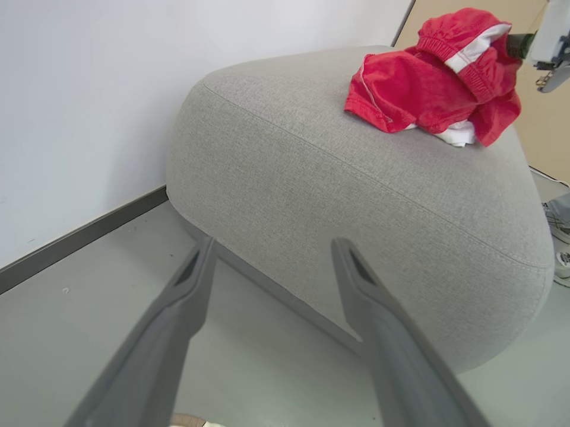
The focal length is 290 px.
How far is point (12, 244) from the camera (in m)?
0.408
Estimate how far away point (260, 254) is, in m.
0.427
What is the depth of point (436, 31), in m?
0.335
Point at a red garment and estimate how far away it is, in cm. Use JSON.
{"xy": [439, 83], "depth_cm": 34.1}
